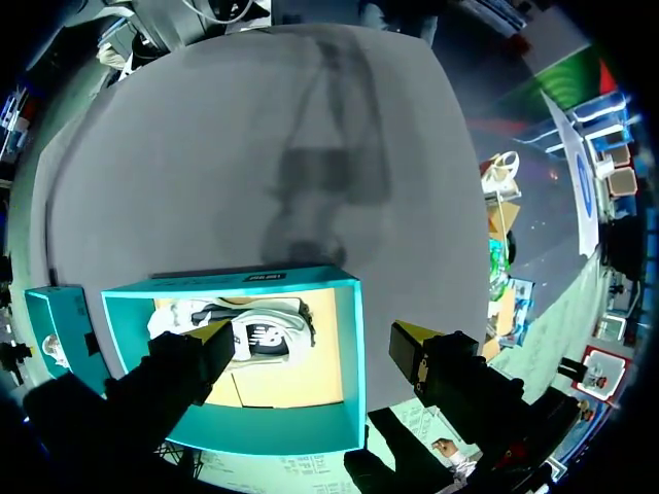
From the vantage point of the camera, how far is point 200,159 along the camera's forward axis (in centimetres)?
33.7

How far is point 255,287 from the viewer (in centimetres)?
21.9

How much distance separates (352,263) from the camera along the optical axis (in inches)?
14.59

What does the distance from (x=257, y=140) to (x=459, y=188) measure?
0.422m

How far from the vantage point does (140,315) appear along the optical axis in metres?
0.276

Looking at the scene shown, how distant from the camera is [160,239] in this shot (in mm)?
332

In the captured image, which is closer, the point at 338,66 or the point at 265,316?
the point at 265,316

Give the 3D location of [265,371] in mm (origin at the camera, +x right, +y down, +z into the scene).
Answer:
(-106, 232, 349)

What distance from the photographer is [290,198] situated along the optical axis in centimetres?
35.7

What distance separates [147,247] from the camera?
0.328 meters

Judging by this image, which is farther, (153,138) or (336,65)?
(336,65)

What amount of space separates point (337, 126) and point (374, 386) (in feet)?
1.721

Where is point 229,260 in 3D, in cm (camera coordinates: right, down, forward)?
(-15.8, 2.5, 34.8)

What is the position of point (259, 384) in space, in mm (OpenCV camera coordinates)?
(-120, 267, 348)

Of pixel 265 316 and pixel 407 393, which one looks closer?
pixel 265 316

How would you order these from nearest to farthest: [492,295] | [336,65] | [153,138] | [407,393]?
[153,138] → [336,65] → [407,393] → [492,295]

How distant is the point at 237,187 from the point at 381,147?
10.76 inches

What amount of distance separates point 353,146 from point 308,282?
0.884ft

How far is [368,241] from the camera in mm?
373

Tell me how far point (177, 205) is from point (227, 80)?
0.287 metres

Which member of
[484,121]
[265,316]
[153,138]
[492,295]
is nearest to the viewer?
[265,316]

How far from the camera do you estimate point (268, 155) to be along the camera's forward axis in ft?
1.152

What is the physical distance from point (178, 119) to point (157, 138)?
6.2cm
